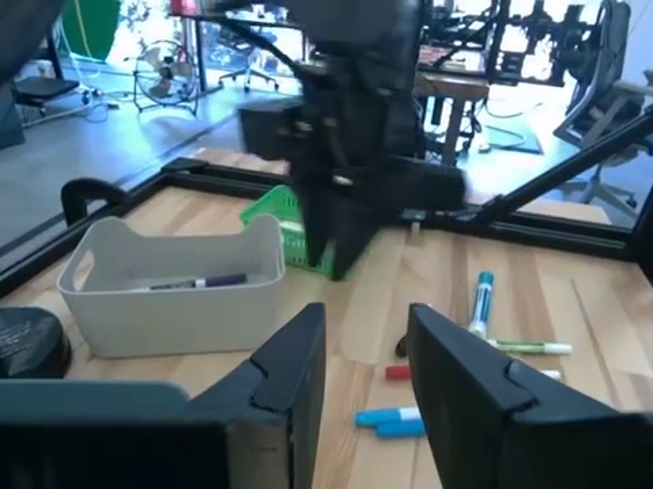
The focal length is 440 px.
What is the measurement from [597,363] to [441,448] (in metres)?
0.444

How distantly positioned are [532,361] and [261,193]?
0.467 meters

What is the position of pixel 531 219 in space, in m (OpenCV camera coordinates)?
(0.313, -0.038, 0.669)

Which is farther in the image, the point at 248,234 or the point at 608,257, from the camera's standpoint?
the point at 608,257

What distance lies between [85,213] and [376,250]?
1.436 ft

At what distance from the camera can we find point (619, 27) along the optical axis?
2.072 metres

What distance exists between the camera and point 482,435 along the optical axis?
0.067 meters

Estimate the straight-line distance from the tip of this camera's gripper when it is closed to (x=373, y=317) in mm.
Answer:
382

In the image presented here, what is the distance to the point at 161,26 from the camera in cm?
447.6

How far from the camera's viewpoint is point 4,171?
2958mm

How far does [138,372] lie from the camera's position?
1.313 ft

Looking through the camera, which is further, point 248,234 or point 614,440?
point 248,234

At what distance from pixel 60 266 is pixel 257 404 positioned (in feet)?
1.869

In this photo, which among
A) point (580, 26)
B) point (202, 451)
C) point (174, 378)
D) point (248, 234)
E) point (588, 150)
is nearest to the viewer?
point (202, 451)

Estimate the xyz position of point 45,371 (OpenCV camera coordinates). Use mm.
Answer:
(-237, 107, 369)

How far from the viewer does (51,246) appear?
0.547 m

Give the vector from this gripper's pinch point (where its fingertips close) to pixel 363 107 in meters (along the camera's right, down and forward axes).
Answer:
(0.014, -0.113, 0.190)

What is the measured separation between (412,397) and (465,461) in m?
0.339

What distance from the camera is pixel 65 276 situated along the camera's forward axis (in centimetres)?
38.8

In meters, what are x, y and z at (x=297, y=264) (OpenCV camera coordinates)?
(-0.037, 0.025, 0.557)

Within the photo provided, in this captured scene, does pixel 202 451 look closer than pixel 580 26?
Yes

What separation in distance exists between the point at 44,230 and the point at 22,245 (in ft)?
0.544

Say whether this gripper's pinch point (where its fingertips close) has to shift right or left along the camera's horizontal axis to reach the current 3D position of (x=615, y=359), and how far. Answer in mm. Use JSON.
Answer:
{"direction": "right", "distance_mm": 287}

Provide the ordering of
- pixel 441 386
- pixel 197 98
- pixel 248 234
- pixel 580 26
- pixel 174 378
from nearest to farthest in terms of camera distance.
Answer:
1. pixel 441 386
2. pixel 174 378
3. pixel 248 234
4. pixel 580 26
5. pixel 197 98

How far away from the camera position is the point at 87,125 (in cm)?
383.0

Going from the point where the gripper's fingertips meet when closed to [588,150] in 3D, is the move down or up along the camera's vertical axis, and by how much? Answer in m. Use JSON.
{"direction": "up", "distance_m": 0.143}

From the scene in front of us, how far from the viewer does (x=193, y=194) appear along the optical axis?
0.732 metres
